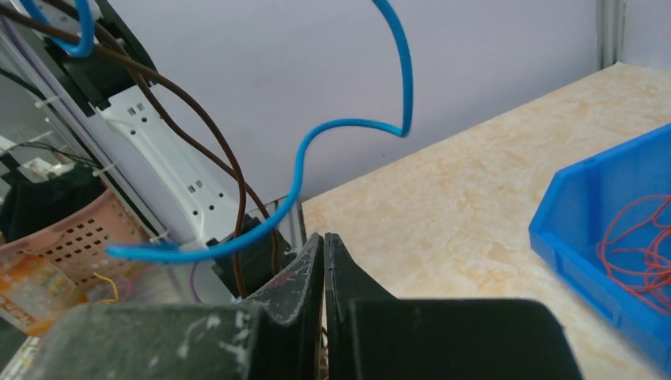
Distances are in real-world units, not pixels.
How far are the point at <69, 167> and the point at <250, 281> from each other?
approx. 68.8 cm
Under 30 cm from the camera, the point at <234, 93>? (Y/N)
N
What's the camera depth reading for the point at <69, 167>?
approx. 80.9 cm
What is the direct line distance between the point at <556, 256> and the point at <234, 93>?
approx. 56.9 cm
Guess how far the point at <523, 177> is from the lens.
approx. 51.6 cm
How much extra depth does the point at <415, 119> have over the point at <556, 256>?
approx. 38.7 cm
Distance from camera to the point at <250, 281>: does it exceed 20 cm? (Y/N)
Y
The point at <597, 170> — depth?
approx. 32.8 cm
